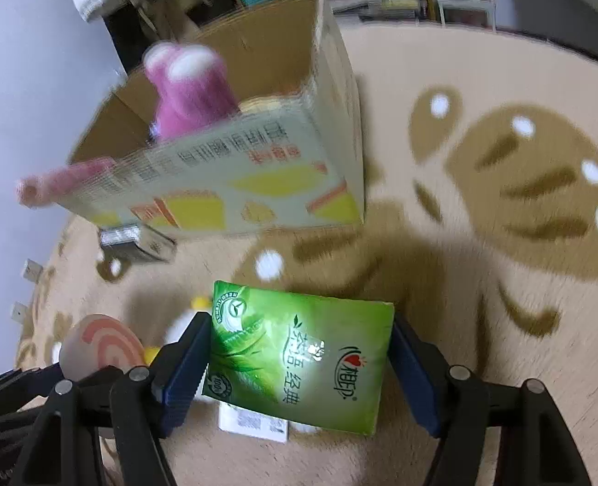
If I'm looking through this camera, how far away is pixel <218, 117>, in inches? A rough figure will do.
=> 5 inches
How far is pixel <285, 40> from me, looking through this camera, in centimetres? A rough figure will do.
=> 19 centimetres
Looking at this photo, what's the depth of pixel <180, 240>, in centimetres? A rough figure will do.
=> 24 centimetres
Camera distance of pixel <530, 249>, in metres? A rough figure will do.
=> 0.13 metres
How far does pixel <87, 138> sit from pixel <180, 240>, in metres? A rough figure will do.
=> 0.15 metres
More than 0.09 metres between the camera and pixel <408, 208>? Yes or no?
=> yes
